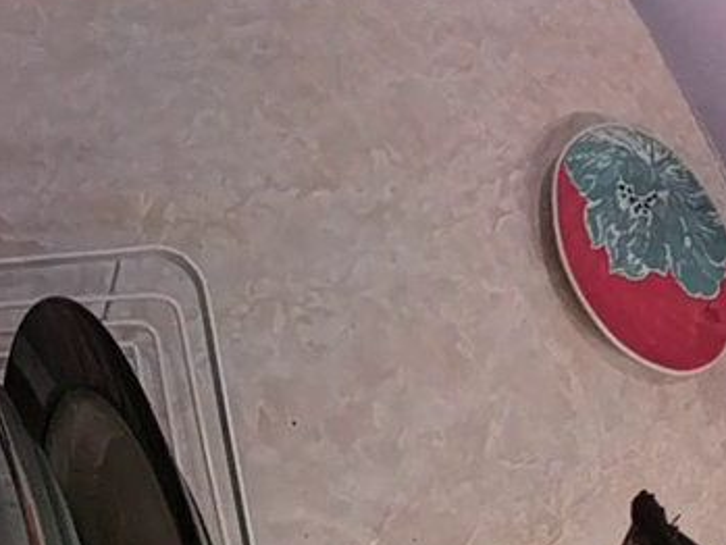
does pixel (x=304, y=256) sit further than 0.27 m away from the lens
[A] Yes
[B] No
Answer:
[A]
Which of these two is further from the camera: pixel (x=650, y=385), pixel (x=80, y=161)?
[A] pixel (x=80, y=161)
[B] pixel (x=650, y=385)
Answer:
[B]
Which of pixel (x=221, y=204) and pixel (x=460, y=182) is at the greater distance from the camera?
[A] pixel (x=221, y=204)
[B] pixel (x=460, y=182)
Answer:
[B]
